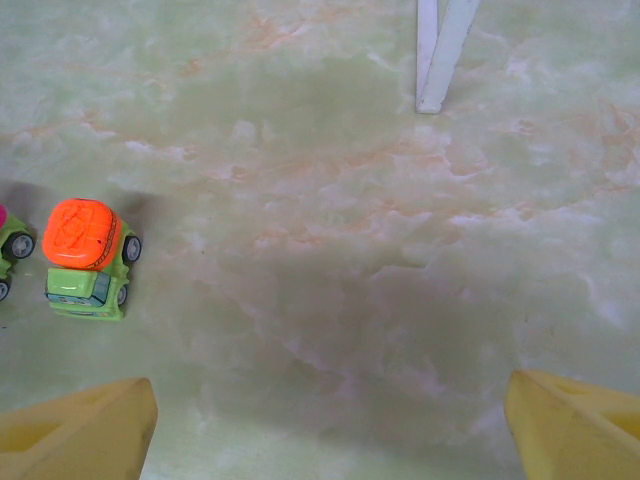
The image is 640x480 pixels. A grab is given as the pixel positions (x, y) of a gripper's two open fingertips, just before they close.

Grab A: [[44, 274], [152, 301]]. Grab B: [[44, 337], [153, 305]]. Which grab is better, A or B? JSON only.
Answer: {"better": "A", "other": "slips"}

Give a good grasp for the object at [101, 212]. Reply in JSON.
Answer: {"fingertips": [[60, 346], [147, 205]]}

